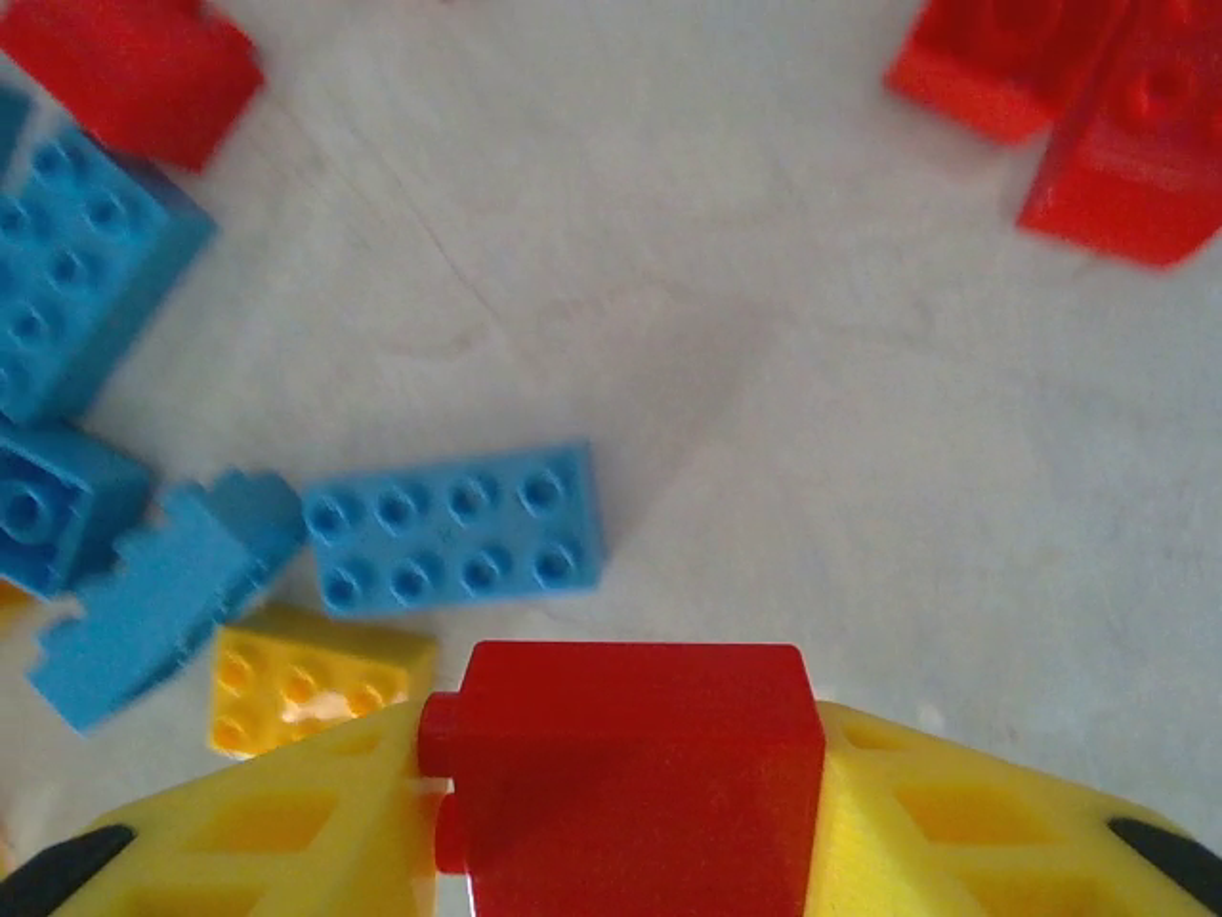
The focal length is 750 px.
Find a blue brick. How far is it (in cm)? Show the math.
Pixel: (455, 526)
Edges: (445, 463), (465, 603)
Size in pixels = sqrt((465 - 445)^2 + (603 - 463)^2) = 141 px
Actual size ≈ 3.1 cm
Distance from the camera = focal length * actual size / size in pixels = 750 * 3.1 / 141 = 16.5 cm
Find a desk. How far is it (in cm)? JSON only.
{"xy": [802, 402], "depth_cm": 16.9}
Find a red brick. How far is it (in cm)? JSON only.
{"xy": [631, 746], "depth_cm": 7.5}
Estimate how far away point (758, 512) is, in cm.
17.4
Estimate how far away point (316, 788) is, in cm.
7.0
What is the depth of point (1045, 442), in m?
0.164
